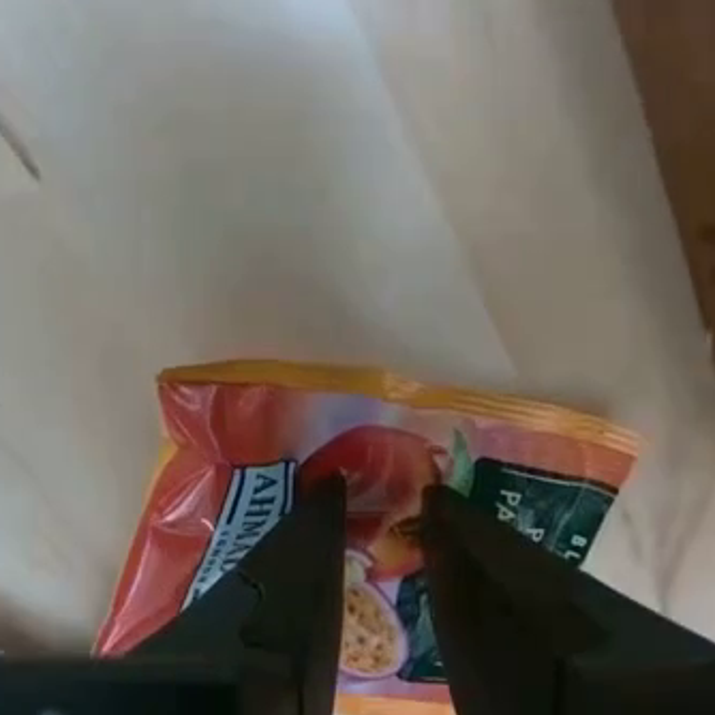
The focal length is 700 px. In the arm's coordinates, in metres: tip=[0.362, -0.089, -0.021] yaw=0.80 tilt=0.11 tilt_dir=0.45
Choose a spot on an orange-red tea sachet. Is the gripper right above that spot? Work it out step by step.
Orange-red tea sachet: pixel (364, 525)
Going straight down, the gripper lands at: (383, 508)
Offset right in the image ≈ -0.004 m
Offset up in the image ≈ 0.003 m
Image right, in the arm's axes = (cos(yaw), sin(yaw)) = (cos(0.80), sin(0.80)) = (0.697, 0.717)
Image up, in the arm's axes = (-sin(yaw), cos(yaw)) = (-0.717, 0.697)
Move = offset right × image right + offset up × image up = -0.004 × (0.697, 0.717) + 0.003 × (-0.717, 0.697) = (-0.005, -0.001) m
Goal = tip + move = (0.362, -0.089) + (-0.005, -0.001) = (0.357, -0.090) m
Distance to move = √((-0.005)² + (-0.001)²) = 0.005 m
Lined up (within 0.02 m)? 0.005 < 0.02, so yes
